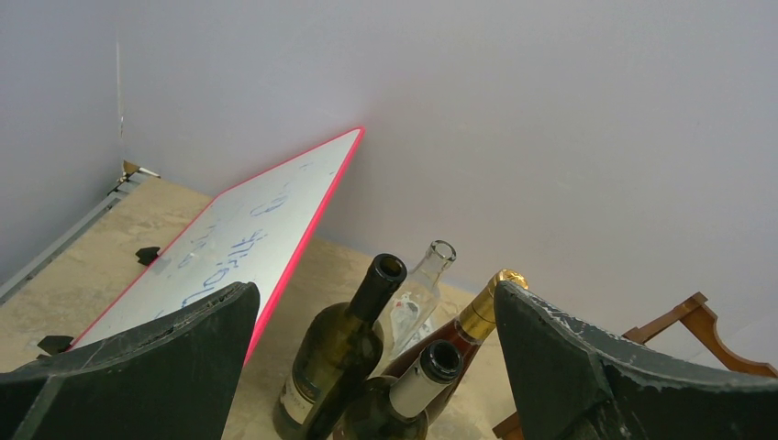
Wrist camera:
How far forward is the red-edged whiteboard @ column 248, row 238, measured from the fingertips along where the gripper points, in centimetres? Approx. 18.4 centimetres.
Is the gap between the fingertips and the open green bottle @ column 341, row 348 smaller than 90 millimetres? No
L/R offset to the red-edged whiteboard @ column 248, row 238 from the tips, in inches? Something like 5.7 inches left.
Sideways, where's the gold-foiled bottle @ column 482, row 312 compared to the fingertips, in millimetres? 78 millimetres right.
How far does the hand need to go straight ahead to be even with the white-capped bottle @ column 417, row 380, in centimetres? It's 2.1 centimetres.
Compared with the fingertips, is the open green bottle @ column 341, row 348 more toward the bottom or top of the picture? The open green bottle @ column 341, row 348 is nearer the bottom of the picture than the fingertips.
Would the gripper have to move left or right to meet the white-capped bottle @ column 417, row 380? I'm going with right.
